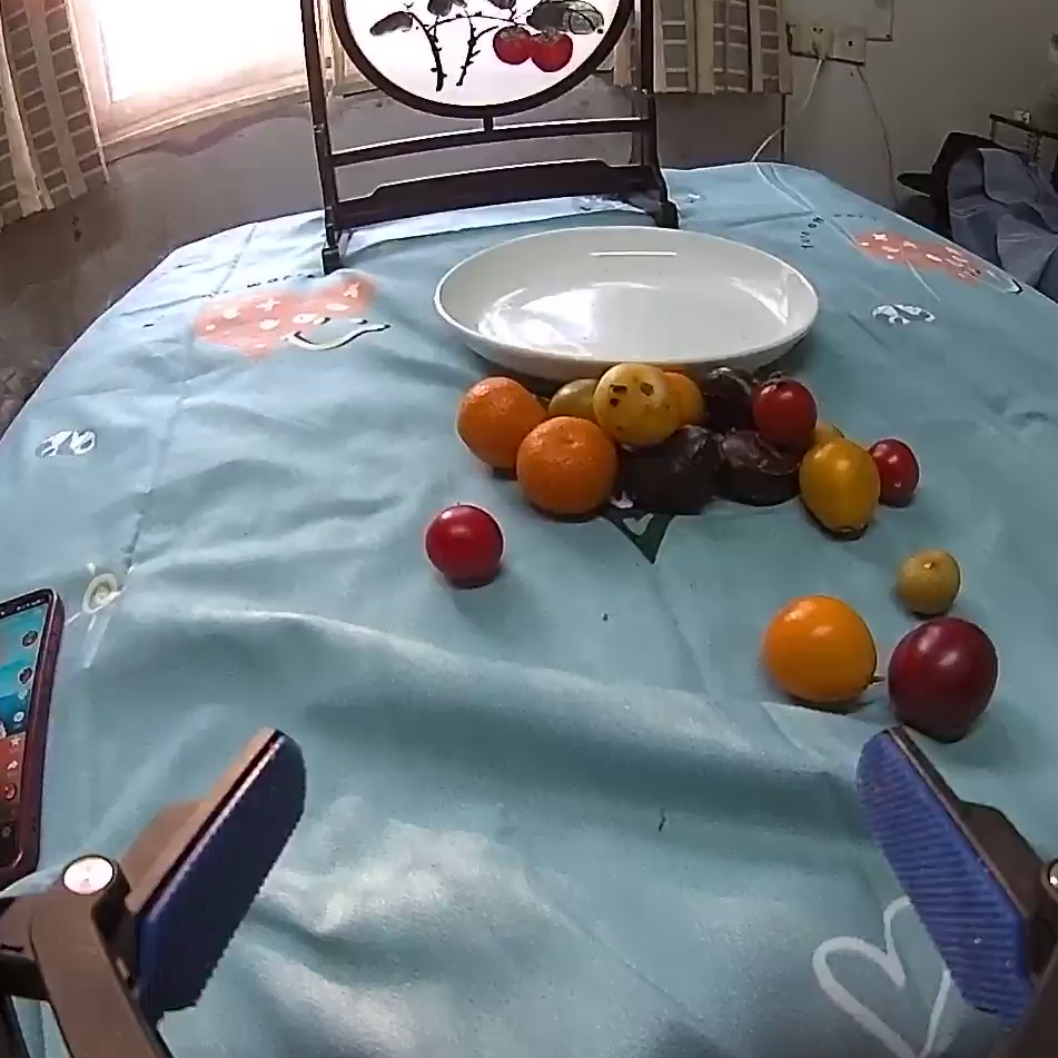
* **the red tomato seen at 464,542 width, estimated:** 3.1 centimetres
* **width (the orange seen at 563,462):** 4.3 centimetres
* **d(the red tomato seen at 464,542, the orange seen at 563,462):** 5.6 centimetres
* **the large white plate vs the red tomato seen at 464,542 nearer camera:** the red tomato
